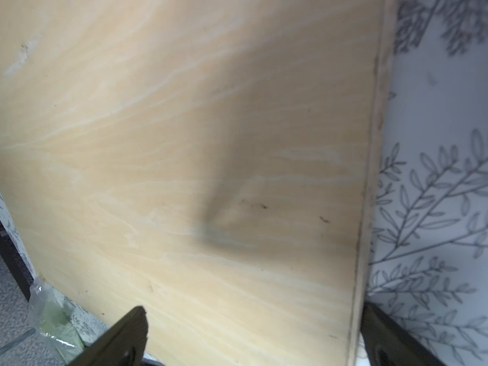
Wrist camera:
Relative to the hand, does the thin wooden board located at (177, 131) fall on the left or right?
left
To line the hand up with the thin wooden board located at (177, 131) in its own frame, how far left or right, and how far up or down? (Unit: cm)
left 3.8 centimetres / up 6.6 centimetres
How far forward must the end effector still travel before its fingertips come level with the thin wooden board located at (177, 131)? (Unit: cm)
4.4 centimetres
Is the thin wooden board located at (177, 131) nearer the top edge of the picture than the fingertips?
yes
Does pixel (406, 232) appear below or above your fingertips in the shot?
above
